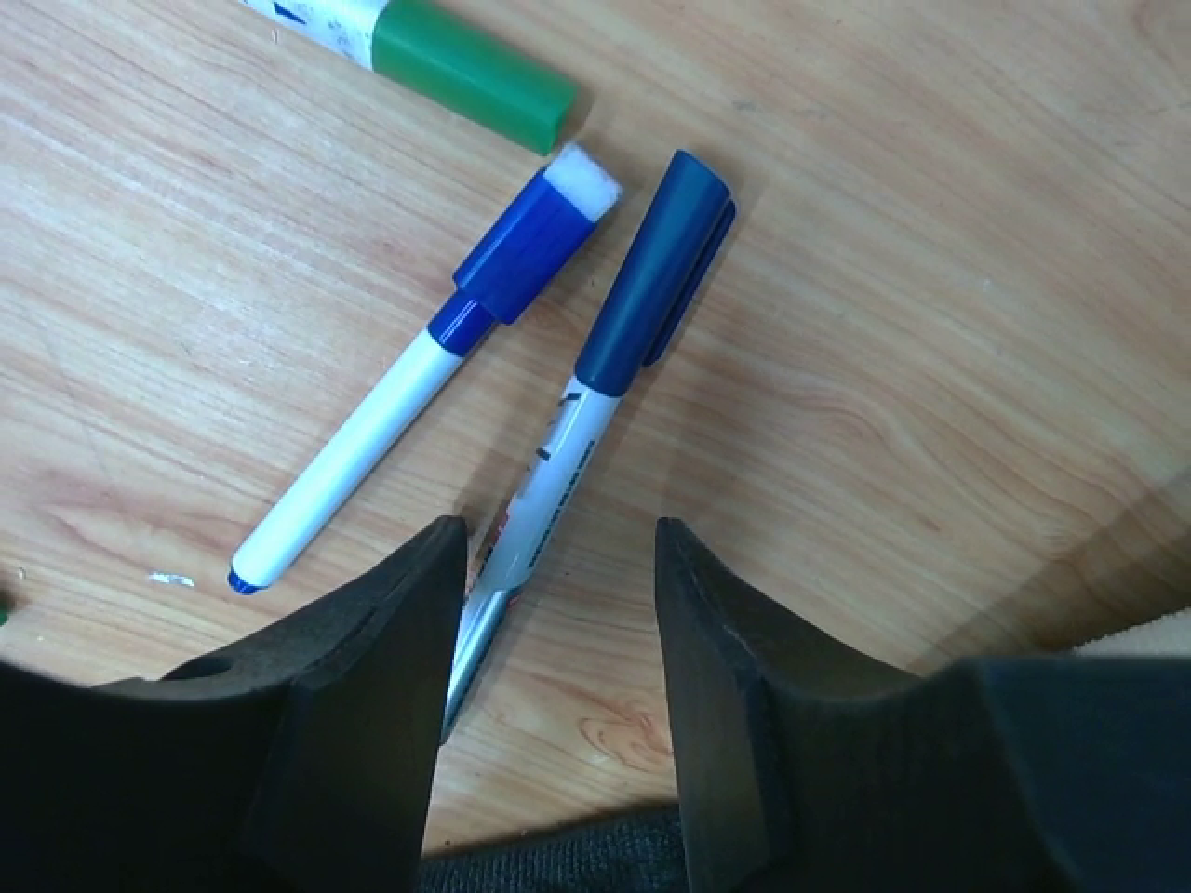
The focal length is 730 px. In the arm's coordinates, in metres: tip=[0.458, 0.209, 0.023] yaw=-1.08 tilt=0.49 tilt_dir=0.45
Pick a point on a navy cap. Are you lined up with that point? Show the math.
Navy cap: at (693, 213)
Going straight down, the gripper lands at: (559, 528)
Offset right in the picture ≈ 0.023 m
Offset up in the picture ≈ 0.065 m
Picture right, in the arm's axes = (cos(yaw), sin(yaw)) = (cos(-1.08), sin(-1.08)) = (0.471, -0.882)
Picture up, in the arm's axes = (-sin(yaw), cos(yaw)) = (0.882, 0.471)
Move = offset right × picture right + offset up × picture up = 0.023 × (0.471, -0.882) + 0.065 × (0.882, 0.471) = (0.068, 0.010) m
New position = tip + move = (0.458, 0.209) + (0.068, 0.010) = (0.526, 0.219) m
Length of the move = √(0.068² + 0.010²) = 0.069 m
Lined up (within 0.02 m)? 0.069 ≥ 0.02, so no
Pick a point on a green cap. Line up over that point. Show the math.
Green cap: at (423, 47)
Going straight down, the gripper lands at: (559, 528)
Offset right in the picture ≈ -0.019 m
Offset up in the picture ≈ 0.088 m
Picture right, in the arm's axes = (cos(yaw), sin(yaw)) = (cos(-1.08), sin(-1.08)) = (0.471, -0.882)
Picture up, in the arm's axes = (-sin(yaw), cos(yaw)) = (0.882, 0.471)
Move = offset right × picture right + offset up × picture up = -0.019 × (0.471, -0.882) + 0.088 × (0.882, 0.471) = (0.069, 0.058) m
New position = tip + move = (0.458, 0.209) + (0.069, 0.058) = (0.527, 0.267) m
Length of the move = √(0.069² + 0.058²) = 0.090 m
Already lined up (within 0.02 m)? 0.090 ≥ 0.02, so no
